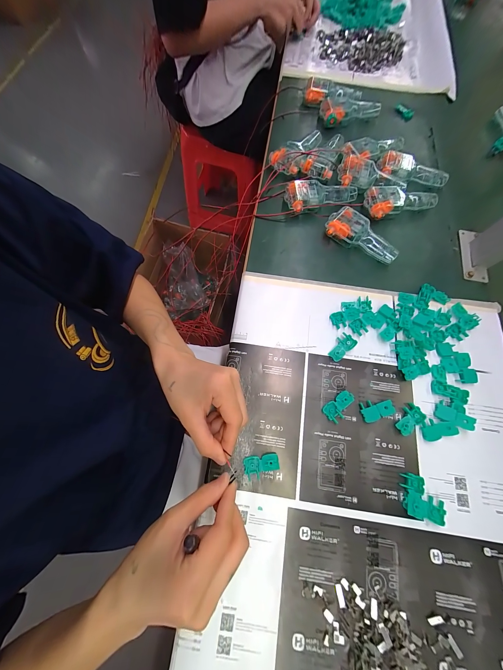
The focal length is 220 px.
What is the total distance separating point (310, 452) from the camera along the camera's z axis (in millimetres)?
282

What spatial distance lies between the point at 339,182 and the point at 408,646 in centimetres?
61.7

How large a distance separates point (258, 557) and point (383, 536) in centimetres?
14.3

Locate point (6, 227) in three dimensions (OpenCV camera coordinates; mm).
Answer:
(-190, -84, 173)

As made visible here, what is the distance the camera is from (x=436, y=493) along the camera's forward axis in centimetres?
26.9

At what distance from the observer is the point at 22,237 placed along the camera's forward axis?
184mm

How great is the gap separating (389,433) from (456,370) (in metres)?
0.137

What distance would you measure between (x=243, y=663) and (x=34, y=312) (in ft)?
1.262

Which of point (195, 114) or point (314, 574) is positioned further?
point (195, 114)

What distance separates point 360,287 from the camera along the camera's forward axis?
0.359 m

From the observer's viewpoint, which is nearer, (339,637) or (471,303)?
(339,637)

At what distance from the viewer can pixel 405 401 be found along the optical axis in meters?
0.307

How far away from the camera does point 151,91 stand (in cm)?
118.2

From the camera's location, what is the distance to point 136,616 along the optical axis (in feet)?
0.535

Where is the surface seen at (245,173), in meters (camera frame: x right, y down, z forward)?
(-0.022, -0.627, 0.869)

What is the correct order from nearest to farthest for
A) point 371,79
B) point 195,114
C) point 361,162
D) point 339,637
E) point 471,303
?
point 339,637 → point 471,303 → point 361,162 → point 371,79 → point 195,114

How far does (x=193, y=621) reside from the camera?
0.477ft

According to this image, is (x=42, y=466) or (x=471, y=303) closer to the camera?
(x=42, y=466)

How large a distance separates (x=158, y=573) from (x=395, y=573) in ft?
0.832

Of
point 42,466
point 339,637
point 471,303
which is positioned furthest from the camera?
point 471,303

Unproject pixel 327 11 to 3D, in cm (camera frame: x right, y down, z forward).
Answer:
(20.3, -86.2, 59.6)

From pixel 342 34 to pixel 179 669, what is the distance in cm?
122.1

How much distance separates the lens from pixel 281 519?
0.259 metres
